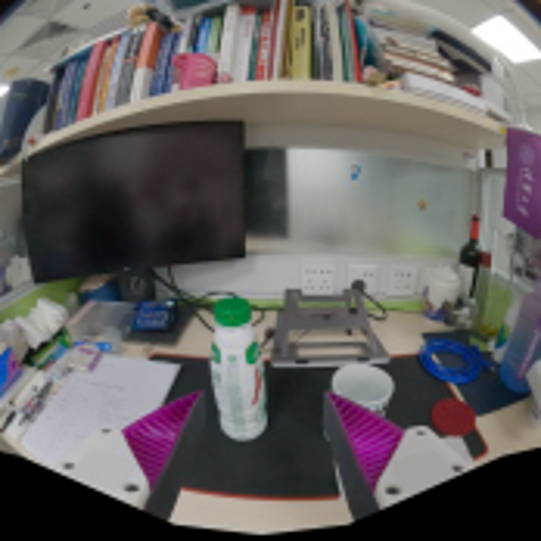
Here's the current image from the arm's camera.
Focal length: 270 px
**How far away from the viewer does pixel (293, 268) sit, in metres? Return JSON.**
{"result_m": 0.673}

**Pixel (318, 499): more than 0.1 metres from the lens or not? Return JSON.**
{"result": true}

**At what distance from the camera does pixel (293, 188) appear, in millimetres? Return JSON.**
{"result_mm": 641}

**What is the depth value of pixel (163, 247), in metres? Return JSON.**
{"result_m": 0.577}

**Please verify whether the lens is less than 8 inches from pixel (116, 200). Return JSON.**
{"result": false}

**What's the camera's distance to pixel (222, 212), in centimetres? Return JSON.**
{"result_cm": 58.6}

